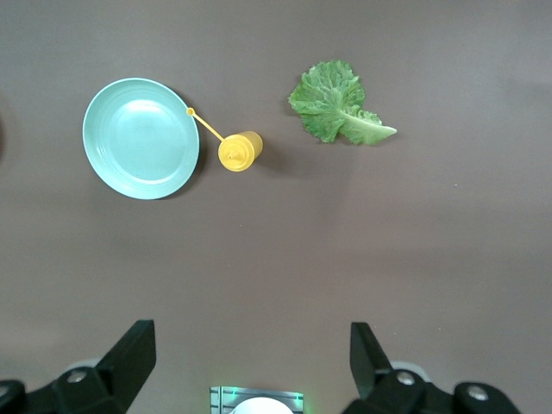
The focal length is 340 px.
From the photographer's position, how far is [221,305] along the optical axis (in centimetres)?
65.0

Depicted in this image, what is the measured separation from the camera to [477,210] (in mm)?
577

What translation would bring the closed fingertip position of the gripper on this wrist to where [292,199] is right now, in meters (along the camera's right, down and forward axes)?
(0.037, -0.075, 0.426)

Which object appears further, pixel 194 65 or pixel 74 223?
pixel 74 223

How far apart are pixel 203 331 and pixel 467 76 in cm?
65.6

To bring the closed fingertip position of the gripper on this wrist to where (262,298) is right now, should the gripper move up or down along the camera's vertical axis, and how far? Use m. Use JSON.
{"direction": "down", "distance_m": 0.114}

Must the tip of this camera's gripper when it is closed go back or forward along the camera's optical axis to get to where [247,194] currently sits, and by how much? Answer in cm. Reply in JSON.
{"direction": "forward", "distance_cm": 42.8}

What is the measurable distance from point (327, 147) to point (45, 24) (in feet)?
1.651

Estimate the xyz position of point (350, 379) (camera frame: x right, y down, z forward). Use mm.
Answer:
(148, 349, 675)

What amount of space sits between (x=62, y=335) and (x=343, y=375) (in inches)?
23.08

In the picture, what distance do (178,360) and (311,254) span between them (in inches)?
14.24

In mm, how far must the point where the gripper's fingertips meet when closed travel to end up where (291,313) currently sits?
503

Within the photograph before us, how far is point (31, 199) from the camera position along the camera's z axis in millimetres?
617

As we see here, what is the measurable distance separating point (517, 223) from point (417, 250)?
17.4cm

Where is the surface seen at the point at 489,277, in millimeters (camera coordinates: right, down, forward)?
(387, 126, 605)

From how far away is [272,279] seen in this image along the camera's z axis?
0.629 m

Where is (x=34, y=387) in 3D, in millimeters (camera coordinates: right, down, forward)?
(-532, 391, 722)

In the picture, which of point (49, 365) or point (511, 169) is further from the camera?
point (49, 365)

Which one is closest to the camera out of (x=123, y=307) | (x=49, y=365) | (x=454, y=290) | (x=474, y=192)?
(x=474, y=192)

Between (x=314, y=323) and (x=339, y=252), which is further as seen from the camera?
(x=314, y=323)

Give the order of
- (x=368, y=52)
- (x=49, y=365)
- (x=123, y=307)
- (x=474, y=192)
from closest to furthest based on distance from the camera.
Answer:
(x=368, y=52) < (x=474, y=192) < (x=123, y=307) < (x=49, y=365)

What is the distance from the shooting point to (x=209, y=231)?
61.3cm

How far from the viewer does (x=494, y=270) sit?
1.973 feet

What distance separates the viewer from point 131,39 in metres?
0.537

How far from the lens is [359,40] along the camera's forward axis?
0.520 metres

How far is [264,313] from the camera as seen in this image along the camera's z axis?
25.51 inches

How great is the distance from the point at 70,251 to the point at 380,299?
0.601 m
